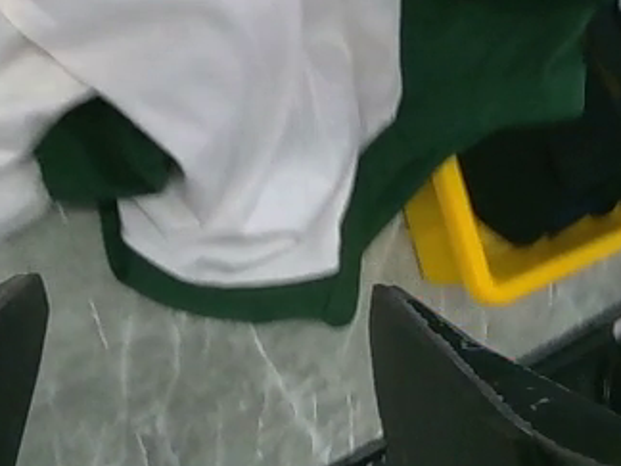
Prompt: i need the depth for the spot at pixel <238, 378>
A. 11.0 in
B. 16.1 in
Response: B. 16.1 in

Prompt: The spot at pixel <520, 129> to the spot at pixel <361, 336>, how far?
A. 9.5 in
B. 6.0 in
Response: B. 6.0 in

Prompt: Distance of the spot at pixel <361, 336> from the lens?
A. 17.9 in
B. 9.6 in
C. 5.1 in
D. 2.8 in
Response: A. 17.9 in

